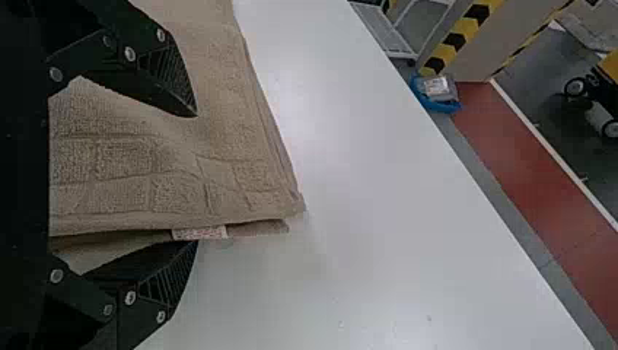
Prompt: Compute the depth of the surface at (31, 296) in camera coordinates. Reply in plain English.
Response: It's roughly 10 centimetres from the lens.

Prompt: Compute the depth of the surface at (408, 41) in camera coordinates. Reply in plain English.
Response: It's roughly 222 centimetres from the lens.

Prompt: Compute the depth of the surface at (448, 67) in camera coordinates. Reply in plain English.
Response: It's roughly 216 centimetres from the lens.

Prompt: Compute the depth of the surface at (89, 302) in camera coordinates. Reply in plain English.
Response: It's roughly 11 centimetres from the lens.

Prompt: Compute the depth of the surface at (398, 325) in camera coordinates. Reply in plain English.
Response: It's roughly 23 centimetres from the lens.

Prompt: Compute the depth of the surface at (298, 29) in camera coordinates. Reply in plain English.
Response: It's roughly 40 centimetres from the lens.

